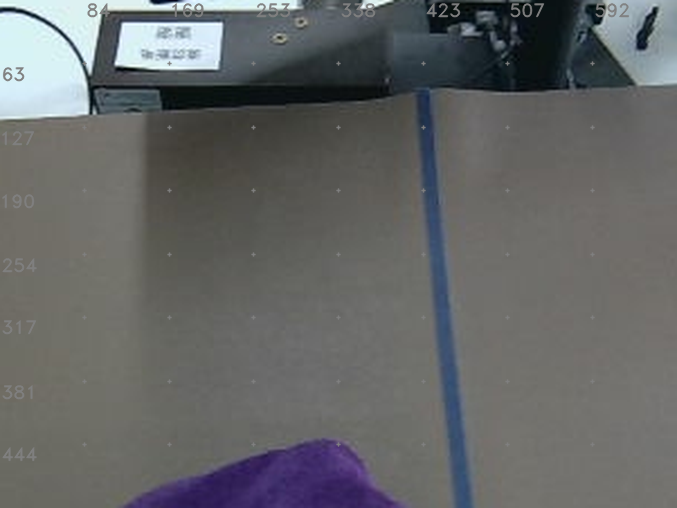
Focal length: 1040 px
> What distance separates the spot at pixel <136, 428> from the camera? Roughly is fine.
60 cm
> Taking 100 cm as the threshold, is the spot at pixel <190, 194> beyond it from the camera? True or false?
False
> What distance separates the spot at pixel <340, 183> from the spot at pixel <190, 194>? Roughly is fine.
10 cm
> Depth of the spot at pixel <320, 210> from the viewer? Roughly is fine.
69 cm
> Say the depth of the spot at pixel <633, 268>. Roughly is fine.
67 cm
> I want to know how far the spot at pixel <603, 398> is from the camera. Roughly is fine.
62 cm
